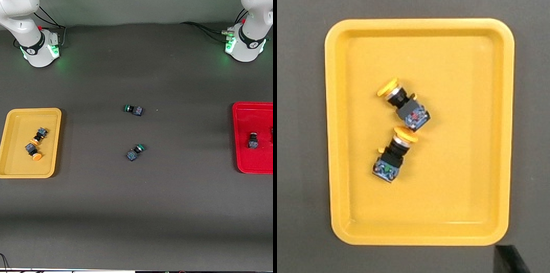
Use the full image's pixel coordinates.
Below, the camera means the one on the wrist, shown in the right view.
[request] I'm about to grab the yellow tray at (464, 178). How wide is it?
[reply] about 26.5 centimetres
